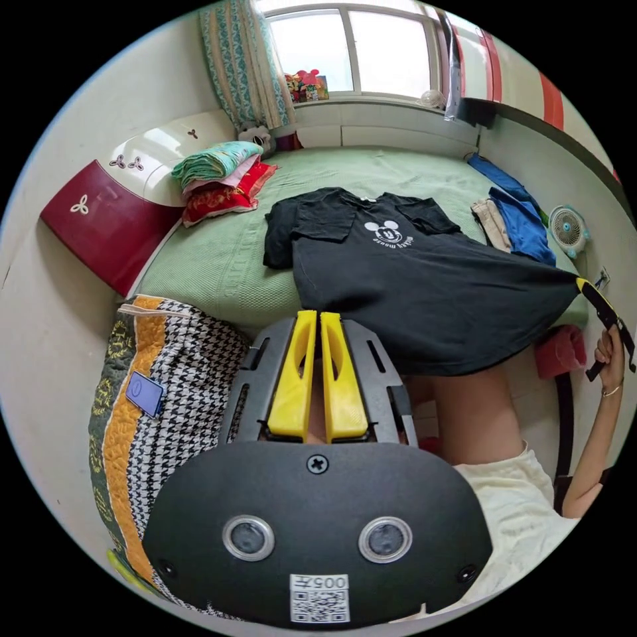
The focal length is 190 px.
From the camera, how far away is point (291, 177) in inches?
38.72

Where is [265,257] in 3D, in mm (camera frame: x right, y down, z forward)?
(-176, -207, 558)

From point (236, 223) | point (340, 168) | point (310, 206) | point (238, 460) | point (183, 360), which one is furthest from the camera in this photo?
point (340, 168)

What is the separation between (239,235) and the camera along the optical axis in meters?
0.698

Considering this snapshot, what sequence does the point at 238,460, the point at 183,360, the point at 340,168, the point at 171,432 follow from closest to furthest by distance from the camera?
the point at 238,460
the point at 171,432
the point at 183,360
the point at 340,168

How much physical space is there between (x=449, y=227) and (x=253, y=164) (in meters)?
1.230

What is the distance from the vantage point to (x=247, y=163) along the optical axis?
2.843 ft

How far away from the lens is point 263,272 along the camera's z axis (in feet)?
1.930

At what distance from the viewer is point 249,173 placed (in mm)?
894

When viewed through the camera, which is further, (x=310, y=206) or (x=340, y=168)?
(x=340, y=168)

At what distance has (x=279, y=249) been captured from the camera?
58.2cm

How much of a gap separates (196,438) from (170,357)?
0.962ft

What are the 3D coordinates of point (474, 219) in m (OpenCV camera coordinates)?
(0.704, -0.474, 0.600)

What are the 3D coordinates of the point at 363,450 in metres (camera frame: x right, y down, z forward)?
(0.014, 0.041, 0.051)

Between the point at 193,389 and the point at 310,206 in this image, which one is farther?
the point at 310,206

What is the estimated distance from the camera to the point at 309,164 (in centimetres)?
109.2

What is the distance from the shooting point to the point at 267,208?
0.793 meters

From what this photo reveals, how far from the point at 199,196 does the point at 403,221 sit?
1097 millimetres

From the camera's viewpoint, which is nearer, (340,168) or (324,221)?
(324,221)

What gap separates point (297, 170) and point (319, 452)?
1.484 meters

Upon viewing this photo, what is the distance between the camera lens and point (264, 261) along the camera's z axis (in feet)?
1.838

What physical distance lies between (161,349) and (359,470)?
2.312 ft

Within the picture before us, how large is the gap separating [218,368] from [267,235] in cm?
53.4
